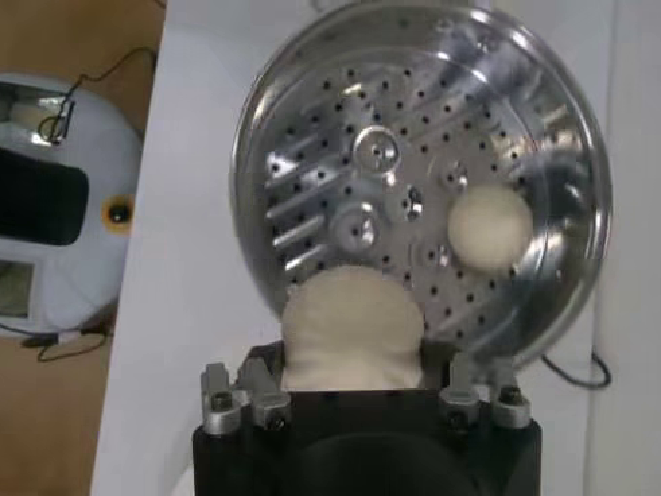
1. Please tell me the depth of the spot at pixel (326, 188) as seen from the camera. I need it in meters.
The range from the camera to the spot at pixel (326, 188) is 0.391m.
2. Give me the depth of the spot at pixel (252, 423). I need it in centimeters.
Looking through the camera, the spot at pixel (252, 423) is about 15.0cm away.
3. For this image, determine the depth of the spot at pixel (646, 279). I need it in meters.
Measured from the camera, the spot at pixel (646, 279) is 0.554m away.
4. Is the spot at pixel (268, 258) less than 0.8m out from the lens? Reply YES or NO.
YES.
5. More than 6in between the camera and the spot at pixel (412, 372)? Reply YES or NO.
YES.
